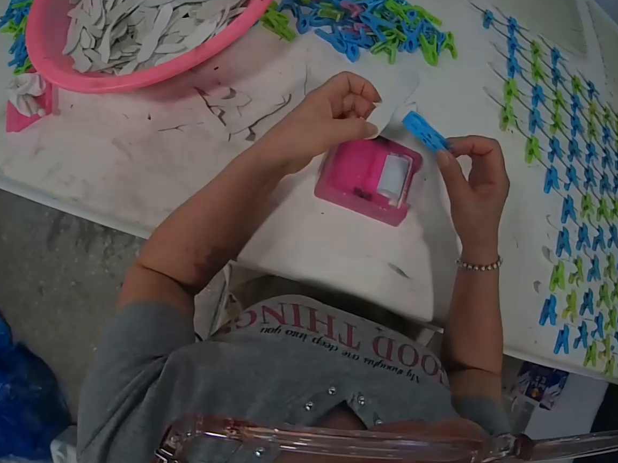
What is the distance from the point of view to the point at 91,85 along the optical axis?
0.906ft

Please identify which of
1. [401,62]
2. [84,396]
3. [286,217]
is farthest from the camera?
[401,62]

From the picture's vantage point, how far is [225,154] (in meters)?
0.40

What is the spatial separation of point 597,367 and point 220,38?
88.3cm

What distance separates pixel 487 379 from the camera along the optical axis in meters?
0.33

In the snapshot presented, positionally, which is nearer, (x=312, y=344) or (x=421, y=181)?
(x=312, y=344)

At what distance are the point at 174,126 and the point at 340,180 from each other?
8.91 inches

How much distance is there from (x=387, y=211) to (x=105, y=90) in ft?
1.16

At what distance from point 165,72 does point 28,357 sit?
157.6cm

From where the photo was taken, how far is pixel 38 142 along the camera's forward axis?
0.36 m

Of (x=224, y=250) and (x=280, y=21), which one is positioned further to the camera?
(x=280, y=21)

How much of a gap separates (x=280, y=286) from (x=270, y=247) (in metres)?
0.18

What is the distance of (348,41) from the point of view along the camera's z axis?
41.7cm

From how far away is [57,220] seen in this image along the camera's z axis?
3.606 feet

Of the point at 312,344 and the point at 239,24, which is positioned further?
the point at 239,24

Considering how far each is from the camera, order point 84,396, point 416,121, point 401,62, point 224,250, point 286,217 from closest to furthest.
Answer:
point 84,396 < point 416,121 < point 224,250 < point 286,217 < point 401,62

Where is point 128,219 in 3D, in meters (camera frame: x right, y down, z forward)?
(-0.233, -0.020, 0.383)

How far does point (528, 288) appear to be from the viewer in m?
0.45

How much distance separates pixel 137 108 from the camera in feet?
1.26

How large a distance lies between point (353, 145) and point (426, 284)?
0.20m

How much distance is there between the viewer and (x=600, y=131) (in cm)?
50.4

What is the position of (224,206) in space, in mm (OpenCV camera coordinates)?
(-83, -25, 316)

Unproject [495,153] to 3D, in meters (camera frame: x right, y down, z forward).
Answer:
(0.176, -0.078, 0.273)
